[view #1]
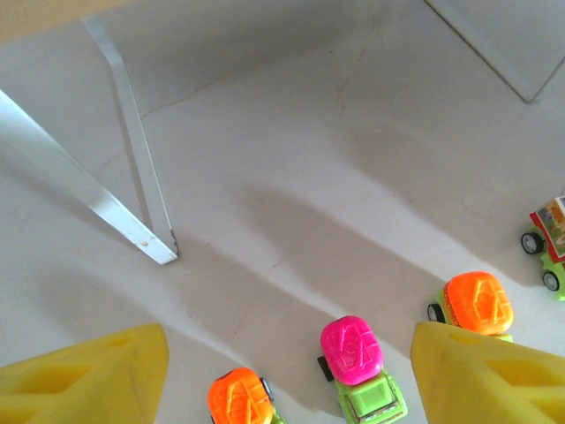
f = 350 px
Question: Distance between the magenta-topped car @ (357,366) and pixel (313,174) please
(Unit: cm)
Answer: approximately 12.9 centimeters

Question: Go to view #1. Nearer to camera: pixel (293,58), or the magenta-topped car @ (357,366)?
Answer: the magenta-topped car @ (357,366)

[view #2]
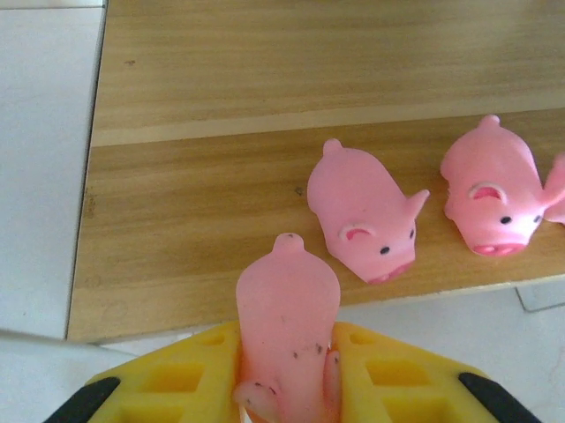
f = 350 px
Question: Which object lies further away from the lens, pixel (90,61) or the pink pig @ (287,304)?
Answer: pixel (90,61)

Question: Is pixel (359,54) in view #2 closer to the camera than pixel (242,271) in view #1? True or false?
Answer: true

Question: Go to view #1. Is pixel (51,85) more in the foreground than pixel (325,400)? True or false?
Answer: false

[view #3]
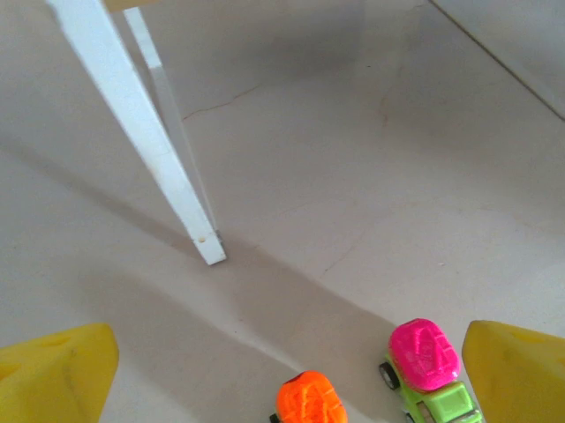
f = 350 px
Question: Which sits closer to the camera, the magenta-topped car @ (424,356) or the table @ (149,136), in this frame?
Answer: the table

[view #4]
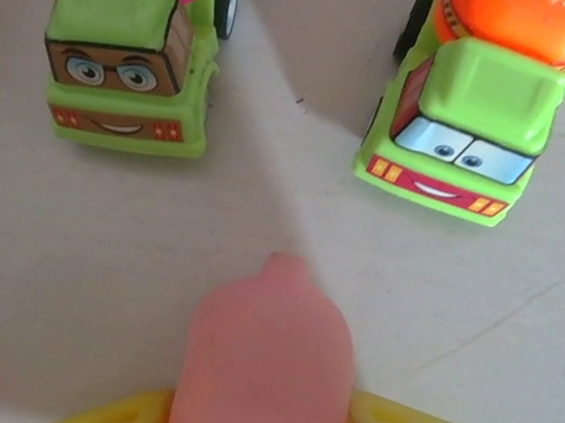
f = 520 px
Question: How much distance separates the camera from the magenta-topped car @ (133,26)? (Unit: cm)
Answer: approximately 7.8 centimeters

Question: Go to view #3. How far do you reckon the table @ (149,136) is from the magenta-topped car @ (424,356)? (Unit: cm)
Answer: approximately 14.4 centimeters

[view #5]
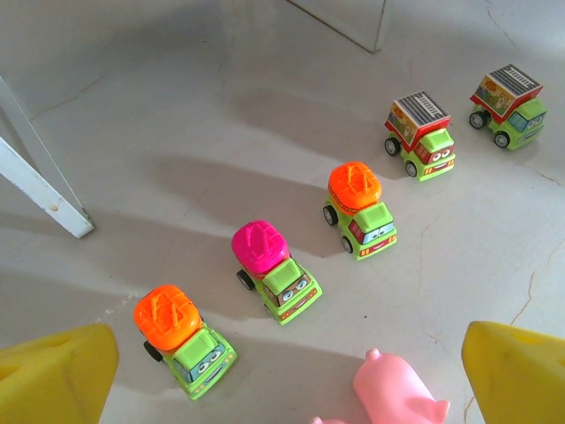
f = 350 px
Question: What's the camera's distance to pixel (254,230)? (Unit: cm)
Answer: approximately 18.4 centimeters

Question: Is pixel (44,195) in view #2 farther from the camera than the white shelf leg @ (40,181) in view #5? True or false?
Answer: true

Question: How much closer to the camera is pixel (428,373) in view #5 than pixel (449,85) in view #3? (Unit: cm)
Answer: 10.7 centimeters

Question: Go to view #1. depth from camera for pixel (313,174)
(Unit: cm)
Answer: approximately 24.2 centimeters

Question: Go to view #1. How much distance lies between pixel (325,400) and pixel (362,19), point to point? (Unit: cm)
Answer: approximately 30.3 centimeters

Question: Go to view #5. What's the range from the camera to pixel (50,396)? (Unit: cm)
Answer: approximately 7.0 centimeters

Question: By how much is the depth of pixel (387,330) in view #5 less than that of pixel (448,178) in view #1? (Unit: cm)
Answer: 4.3 centimeters

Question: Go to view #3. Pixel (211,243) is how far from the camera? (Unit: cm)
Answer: approximately 18.9 centimeters

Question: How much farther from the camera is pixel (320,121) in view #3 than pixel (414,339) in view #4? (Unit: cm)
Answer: 17.0 centimeters

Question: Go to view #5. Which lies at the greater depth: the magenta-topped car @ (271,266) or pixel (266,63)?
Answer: pixel (266,63)

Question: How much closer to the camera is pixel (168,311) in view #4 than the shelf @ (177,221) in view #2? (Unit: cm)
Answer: 3.4 centimeters

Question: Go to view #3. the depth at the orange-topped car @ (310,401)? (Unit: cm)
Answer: approximately 14.2 centimeters

